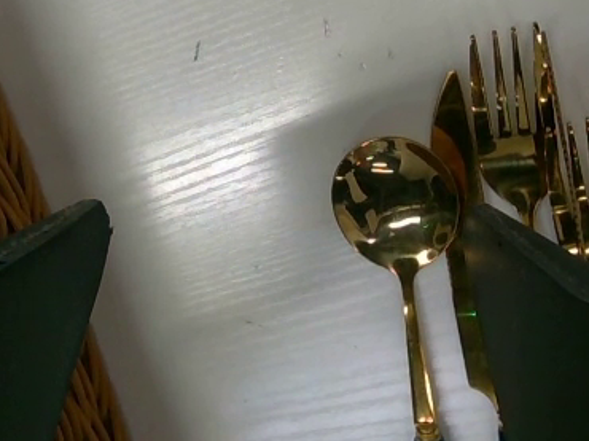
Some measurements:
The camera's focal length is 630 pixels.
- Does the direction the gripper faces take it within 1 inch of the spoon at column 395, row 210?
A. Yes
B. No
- B
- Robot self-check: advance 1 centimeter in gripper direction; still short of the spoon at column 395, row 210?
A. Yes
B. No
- A
